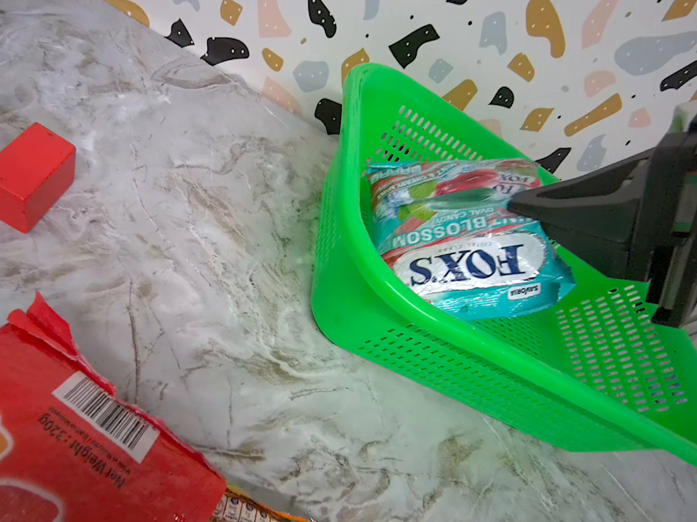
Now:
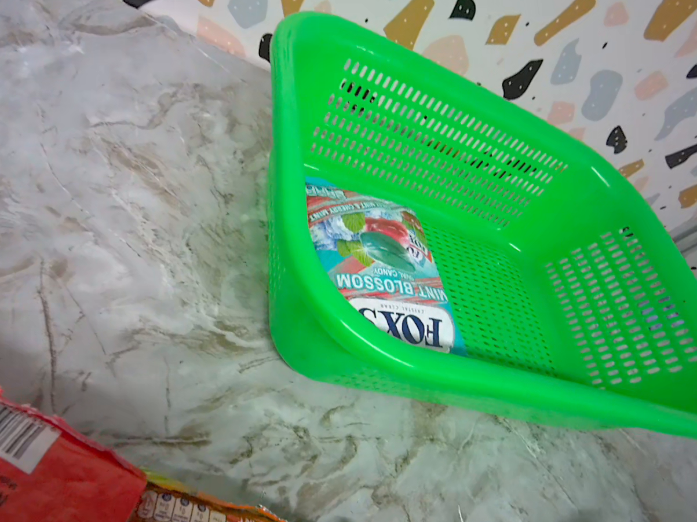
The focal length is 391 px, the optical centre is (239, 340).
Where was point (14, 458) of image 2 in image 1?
[129, 448]
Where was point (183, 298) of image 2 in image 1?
[245, 327]
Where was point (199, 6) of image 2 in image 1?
[267, 69]
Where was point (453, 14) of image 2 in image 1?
[493, 101]
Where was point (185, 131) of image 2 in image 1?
[252, 179]
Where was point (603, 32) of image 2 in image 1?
[627, 131]
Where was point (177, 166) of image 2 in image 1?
[244, 209]
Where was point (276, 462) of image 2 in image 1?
[320, 484]
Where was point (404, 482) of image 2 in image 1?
[430, 518]
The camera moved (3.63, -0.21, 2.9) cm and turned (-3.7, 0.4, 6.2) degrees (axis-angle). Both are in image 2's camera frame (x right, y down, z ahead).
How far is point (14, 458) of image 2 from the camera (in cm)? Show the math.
In image 1: (129, 448)
Lens distortion: small, but non-square pixels can throw off triangulation
Depth ≈ 13.9 cm
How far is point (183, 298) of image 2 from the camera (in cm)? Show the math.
In image 1: (245, 327)
Lens distortion: small
Without the rotation = (245, 327) rotated by (3.7, -0.4, -6.2) degrees = (239, 301)
Shift in x = 239 - 183 = 56 px
Pixels from centre = 239 - 239 = 0 px
Depth = (focal length * move right - pixels from centre * move ahead) / shift = (391 * 3.63 - 0 * 2.9) / 56 = (1419.33 - 0) / 56 = 1419.33 / 56 = 25.3 cm
